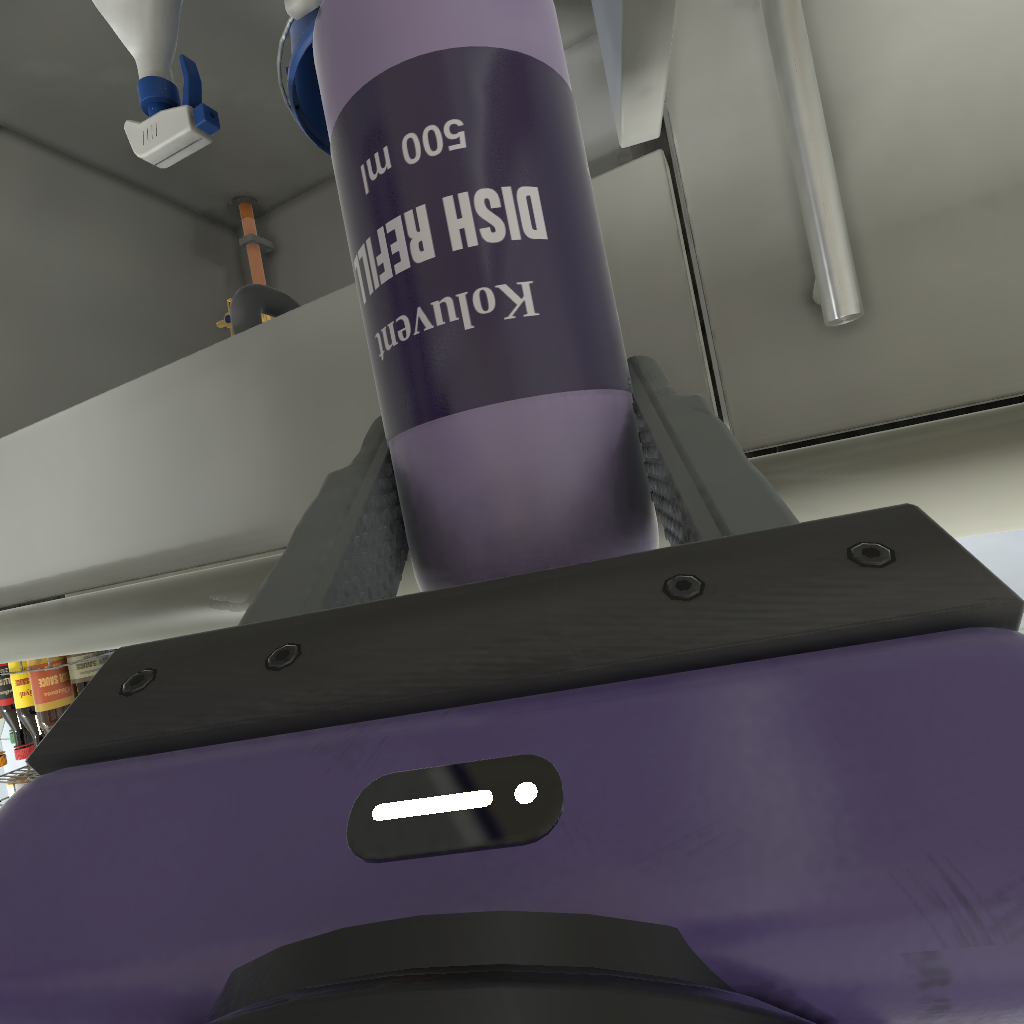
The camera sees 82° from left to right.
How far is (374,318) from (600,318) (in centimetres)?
5.4

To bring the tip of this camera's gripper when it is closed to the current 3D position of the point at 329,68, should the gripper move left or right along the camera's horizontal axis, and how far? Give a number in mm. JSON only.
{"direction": "left", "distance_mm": 46}

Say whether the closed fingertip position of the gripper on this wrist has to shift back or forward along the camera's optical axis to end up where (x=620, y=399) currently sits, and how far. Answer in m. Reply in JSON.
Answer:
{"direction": "back", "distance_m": 0.044}

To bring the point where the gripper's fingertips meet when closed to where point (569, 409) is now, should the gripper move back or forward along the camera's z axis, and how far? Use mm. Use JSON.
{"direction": "back", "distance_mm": 54}

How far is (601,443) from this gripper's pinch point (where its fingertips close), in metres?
0.056

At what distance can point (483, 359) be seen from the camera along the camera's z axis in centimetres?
12.7

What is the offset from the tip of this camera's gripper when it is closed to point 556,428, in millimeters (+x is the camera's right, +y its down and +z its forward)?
(8, 10, -56)

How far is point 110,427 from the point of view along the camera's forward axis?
17.06 inches

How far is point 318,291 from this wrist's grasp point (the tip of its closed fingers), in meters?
1.001

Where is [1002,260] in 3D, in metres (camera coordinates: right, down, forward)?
(0.178, -0.092, 0.214)

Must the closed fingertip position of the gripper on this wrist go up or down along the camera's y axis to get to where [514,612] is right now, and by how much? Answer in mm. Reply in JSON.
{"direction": "down", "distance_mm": 41}

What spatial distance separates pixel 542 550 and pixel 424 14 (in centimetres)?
11.9

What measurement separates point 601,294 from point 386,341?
52 millimetres

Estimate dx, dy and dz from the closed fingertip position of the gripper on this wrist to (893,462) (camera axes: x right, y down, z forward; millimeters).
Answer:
(120, 13, 4)

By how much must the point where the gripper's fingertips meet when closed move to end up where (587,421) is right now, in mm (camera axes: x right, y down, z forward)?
(15, 8, -53)

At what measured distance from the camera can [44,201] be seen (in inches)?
32.19

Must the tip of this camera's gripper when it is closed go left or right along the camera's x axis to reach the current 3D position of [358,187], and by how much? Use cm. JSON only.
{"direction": "left", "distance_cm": 3.8}

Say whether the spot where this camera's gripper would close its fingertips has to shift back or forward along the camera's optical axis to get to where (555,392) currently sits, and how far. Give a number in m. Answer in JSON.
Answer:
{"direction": "back", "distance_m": 0.056}

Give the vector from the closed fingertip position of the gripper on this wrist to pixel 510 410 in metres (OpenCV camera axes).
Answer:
(-0.002, 0.007, -0.057)

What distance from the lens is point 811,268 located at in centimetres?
23.9
